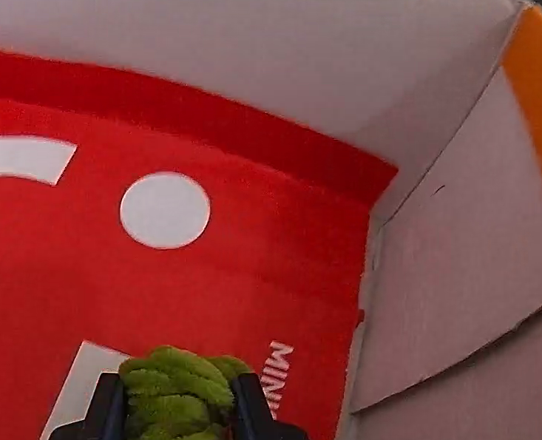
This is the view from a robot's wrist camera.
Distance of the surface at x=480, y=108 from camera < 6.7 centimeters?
no

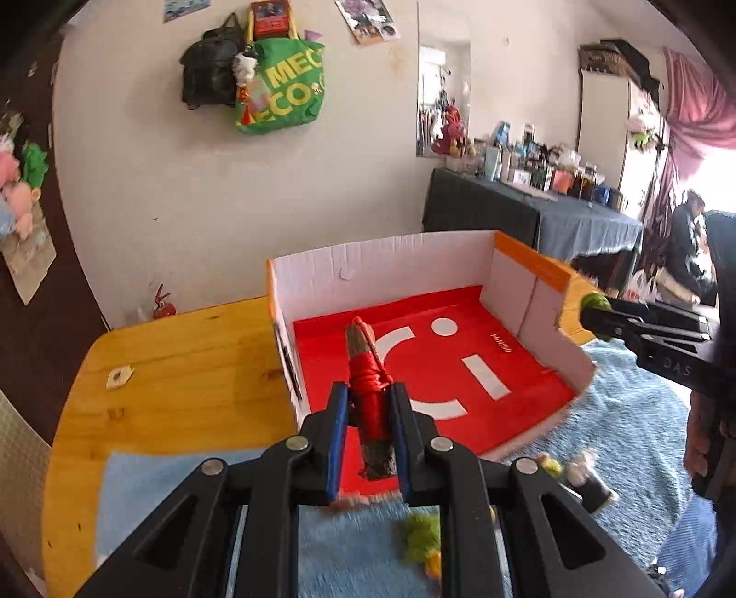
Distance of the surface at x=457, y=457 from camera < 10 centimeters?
yes

